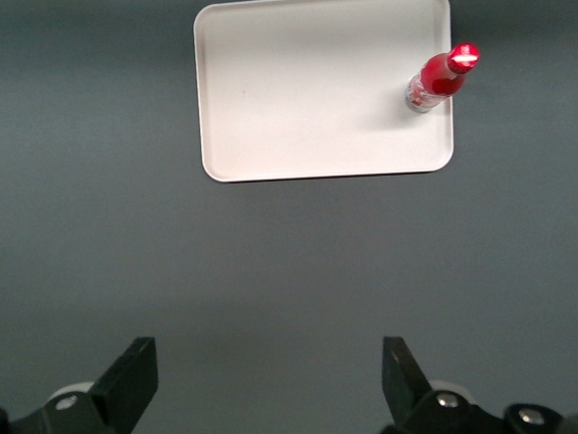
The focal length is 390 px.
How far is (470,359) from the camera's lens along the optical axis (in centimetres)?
60.6

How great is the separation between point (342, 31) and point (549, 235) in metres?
0.443

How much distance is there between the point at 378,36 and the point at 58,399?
59.9 centimetres

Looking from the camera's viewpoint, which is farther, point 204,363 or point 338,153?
point 204,363

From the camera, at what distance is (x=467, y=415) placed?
0.292 feet

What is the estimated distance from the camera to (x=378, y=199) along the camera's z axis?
23.35 inches

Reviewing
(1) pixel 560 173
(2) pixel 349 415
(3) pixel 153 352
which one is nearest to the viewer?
(3) pixel 153 352

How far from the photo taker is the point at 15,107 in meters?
0.618

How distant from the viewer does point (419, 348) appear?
0.610 meters

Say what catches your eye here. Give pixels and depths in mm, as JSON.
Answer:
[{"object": "tray", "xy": [305, 92], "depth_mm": 584}, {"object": "bottle", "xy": [436, 78], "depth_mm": 428}]

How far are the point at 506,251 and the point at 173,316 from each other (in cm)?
53.8

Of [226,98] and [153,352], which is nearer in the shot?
[153,352]

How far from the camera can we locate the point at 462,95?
570mm

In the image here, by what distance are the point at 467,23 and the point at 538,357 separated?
20.64 inches

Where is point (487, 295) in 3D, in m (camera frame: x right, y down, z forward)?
(0.309, 0.123, 0.595)

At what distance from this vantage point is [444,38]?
22.07 inches

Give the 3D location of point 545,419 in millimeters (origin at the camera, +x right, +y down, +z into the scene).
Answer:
(57, 45, 85)

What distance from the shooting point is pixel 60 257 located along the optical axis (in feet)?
2.088
